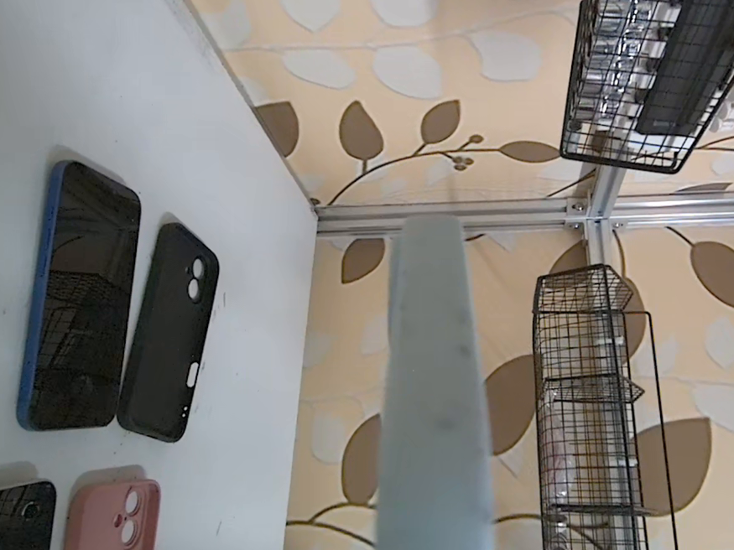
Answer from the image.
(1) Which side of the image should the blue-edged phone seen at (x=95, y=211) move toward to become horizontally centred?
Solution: right
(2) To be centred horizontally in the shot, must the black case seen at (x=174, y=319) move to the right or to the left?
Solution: right
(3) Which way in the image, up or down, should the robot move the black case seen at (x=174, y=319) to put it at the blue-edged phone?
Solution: up
